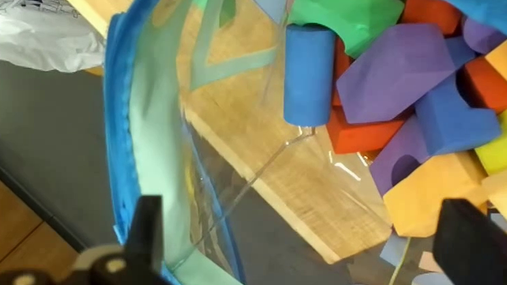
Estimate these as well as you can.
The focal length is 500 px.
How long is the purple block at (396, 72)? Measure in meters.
Approximately 0.084 meters.
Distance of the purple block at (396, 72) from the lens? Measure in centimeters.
Approximately 31.8 centimeters.
